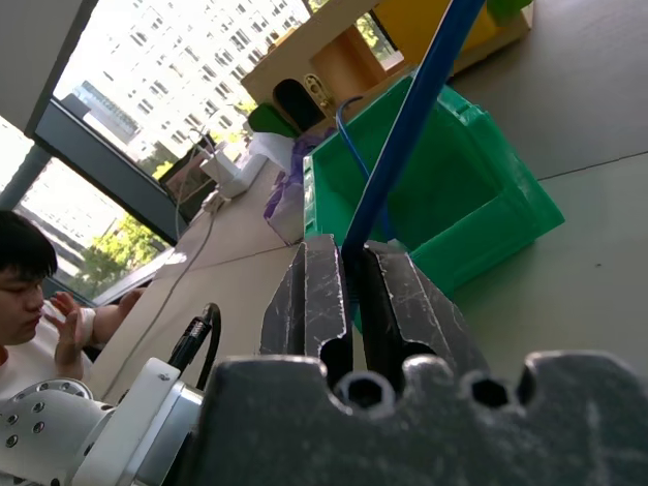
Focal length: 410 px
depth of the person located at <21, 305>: 30.7 inches
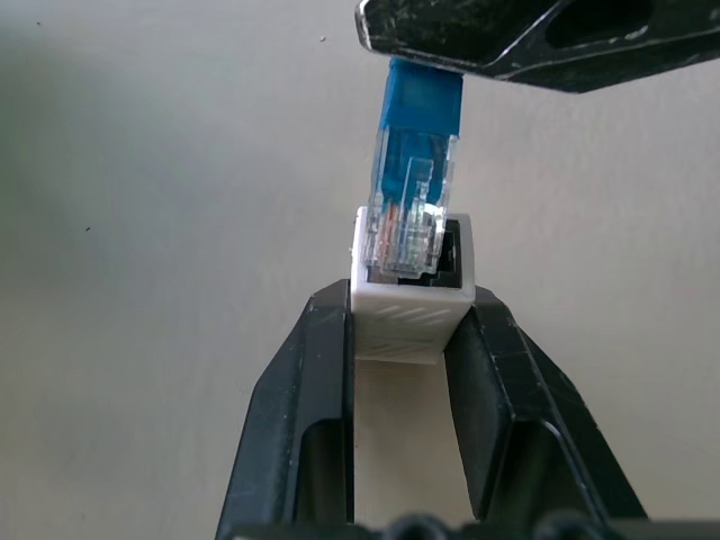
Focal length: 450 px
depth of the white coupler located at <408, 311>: 3.1 inches
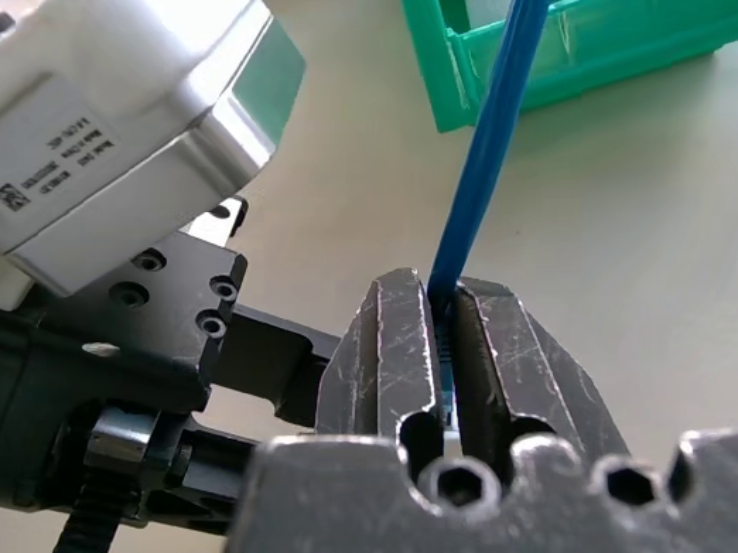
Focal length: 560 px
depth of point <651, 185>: 6.8 inches
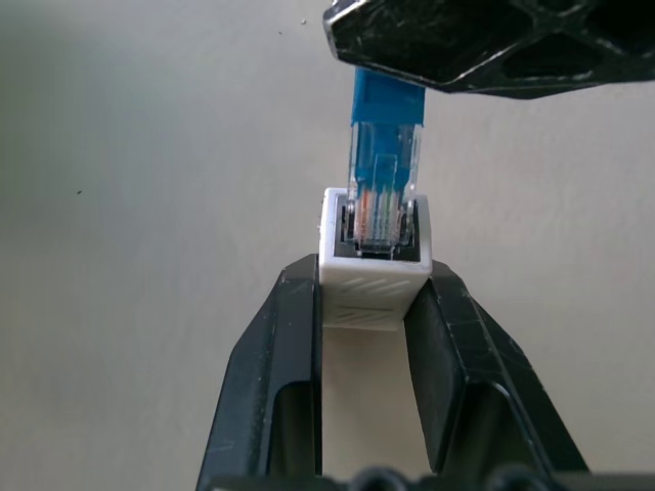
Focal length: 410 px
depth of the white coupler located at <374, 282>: 3.1 inches
